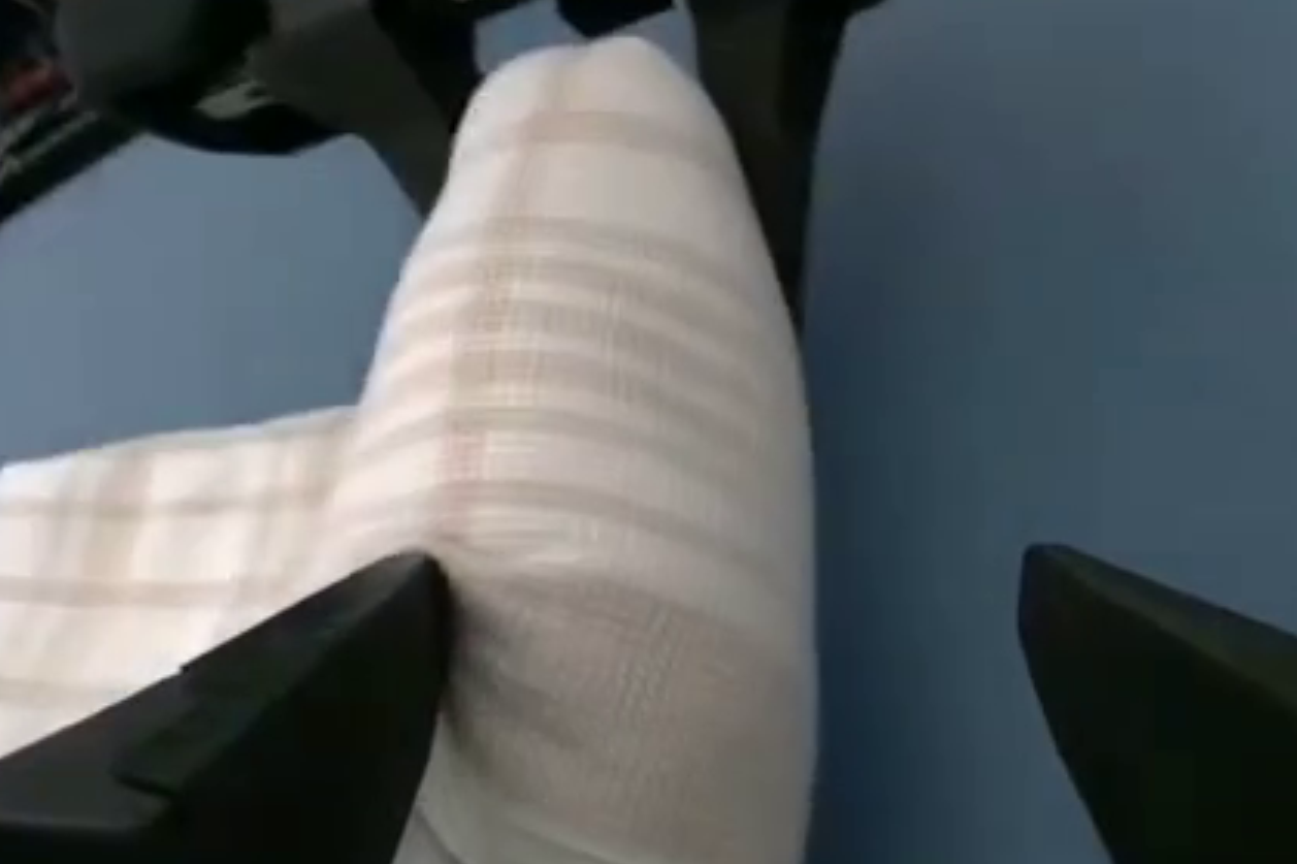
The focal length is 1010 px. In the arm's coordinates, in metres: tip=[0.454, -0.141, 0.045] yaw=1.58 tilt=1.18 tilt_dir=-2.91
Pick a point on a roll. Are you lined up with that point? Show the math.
Roll: pixel (620, 484)
Where the gripper would land, going straight down: (752, 610)
Gap right in the picture ≈ -0.009 m
Gap up in the picture ≈ 0.011 m
Picture right, in the arm's axes = (cos(yaw), sin(yaw)) = (cos(1.58), sin(1.58)) = (-0.009, 1.000)
Picture up, in the arm's axes = (-sin(yaw), cos(yaw)) = (-1.000, -0.009)
Move = gap right × picture right + gap up × picture up = -0.009 × (-0.009, 1.000) + 0.011 × (-1.000, -0.009) = (-0.011, -0.009) m
Target = tip + move = (0.454, -0.141) + (-0.011, -0.009) = (0.443, -0.150) m
Length of the move = √((-0.011)² + (-0.009)²) = 0.014 m
Lined up (within 0.02 m)? 0.014 < 0.02, so yes
